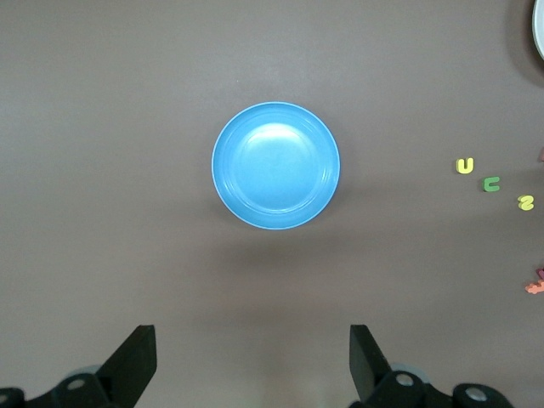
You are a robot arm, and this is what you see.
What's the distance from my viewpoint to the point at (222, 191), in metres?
The camera is 0.52 m from the point at (222, 191).

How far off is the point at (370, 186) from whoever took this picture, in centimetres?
Estimated at 54 cm.

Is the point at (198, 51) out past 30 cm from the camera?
yes

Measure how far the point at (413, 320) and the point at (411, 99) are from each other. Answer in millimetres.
Looks like 381 mm.

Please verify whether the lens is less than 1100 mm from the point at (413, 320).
yes

